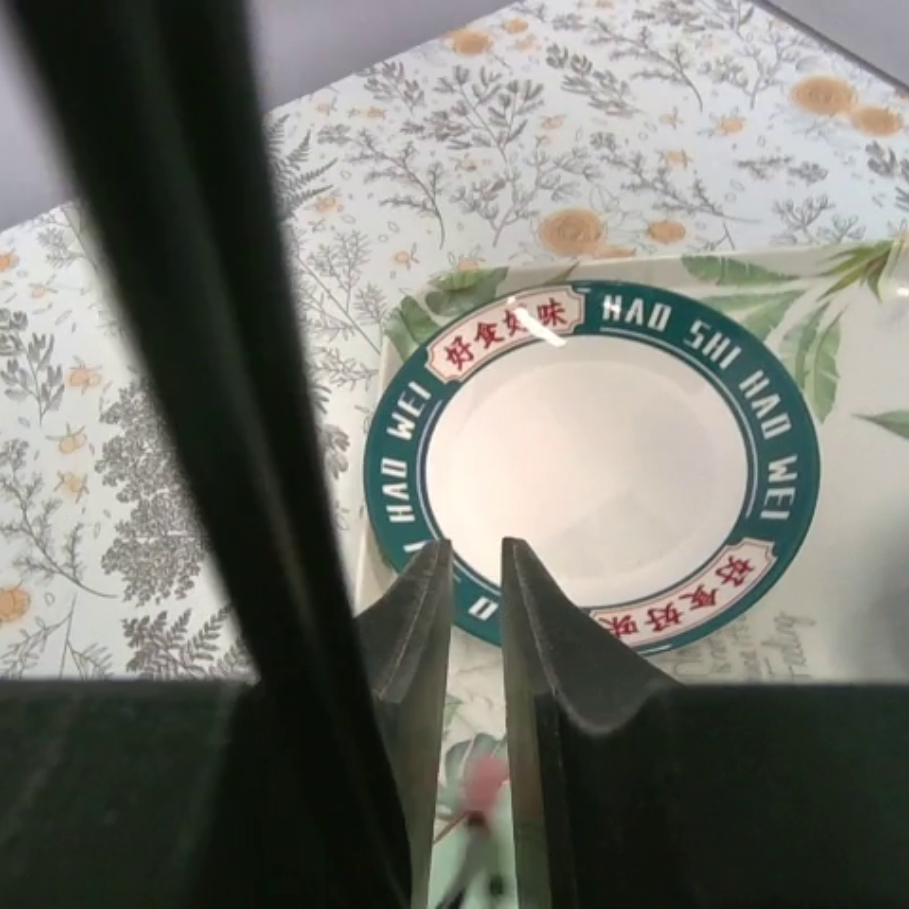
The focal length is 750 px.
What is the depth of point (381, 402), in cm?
36.1
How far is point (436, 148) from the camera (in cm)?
50.2
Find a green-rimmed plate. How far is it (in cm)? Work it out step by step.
Location: (608, 425)
Endpoints: (368, 450), (816, 479)
Size in pixels = sqrt((816 - 368)^2 + (479 - 450)^2) = 449 px
Real size: about 19.7 cm
Distance = focal length * real size / size in pixels = 750 * 19.7 / 449 = 32.9 cm
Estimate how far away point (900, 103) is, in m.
0.472
